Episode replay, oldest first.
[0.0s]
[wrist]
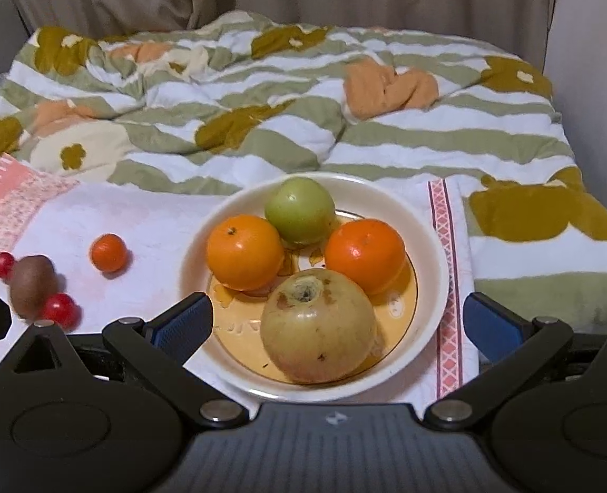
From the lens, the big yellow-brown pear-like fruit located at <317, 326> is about two hundred nineteen millimetres away.
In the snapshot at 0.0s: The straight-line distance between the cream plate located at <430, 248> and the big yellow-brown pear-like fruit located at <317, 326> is one hundred eighteen millimetres.
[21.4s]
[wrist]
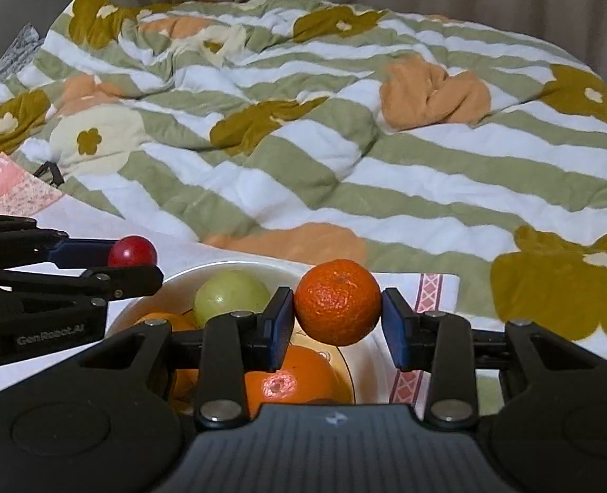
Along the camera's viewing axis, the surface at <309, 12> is nine hundred seventy-five millimetres out.
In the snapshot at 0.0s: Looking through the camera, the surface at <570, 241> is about four hundred two millimetres away.
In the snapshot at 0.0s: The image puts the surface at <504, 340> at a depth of ninety-eight millimetres.
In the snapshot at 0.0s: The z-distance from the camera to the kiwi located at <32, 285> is two hundred ninety-four millimetres.
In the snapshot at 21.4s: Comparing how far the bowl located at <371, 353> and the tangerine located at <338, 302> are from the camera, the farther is the bowl.
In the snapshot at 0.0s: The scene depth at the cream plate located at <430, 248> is two hundred eighty-seven millimetres.
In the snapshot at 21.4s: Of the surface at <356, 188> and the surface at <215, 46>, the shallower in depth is the surface at <356, 188>.
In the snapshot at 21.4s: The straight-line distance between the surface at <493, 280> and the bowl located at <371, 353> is two hundred forty-four millimetres.
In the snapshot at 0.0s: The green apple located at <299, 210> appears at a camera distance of three hundred one millimetres.
